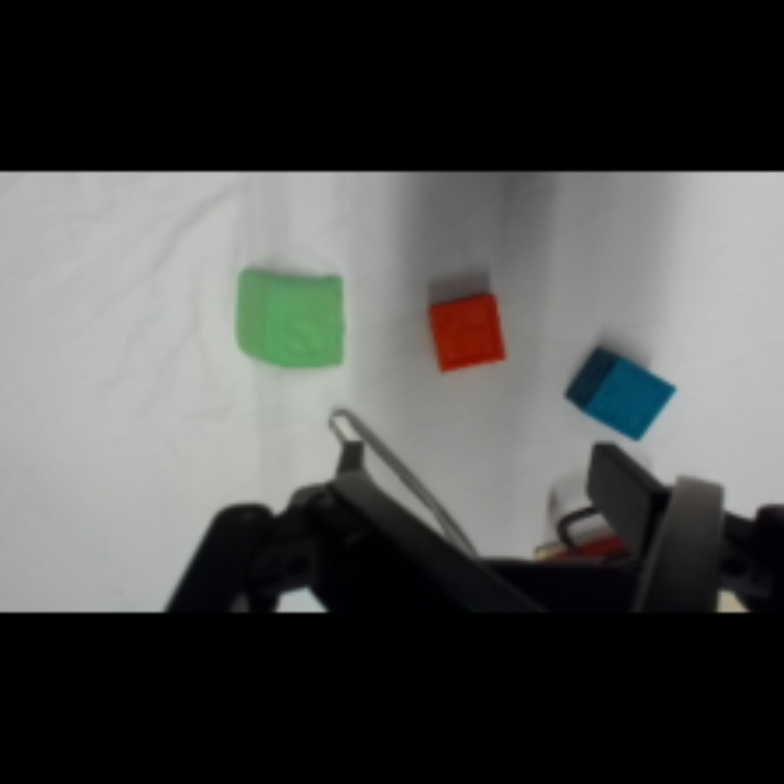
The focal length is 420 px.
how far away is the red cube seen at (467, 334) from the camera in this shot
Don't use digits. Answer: Thirty-six centimetres
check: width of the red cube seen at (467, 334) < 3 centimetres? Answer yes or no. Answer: No
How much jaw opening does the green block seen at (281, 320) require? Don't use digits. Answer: Nine centimetres
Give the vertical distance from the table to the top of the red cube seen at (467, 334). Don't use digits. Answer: Five centimetres
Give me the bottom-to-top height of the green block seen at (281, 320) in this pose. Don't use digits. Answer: Five centimetres
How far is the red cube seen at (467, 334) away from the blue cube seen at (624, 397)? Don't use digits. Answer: Fifteen centimetres
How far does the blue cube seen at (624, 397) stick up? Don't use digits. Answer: Five centimetres
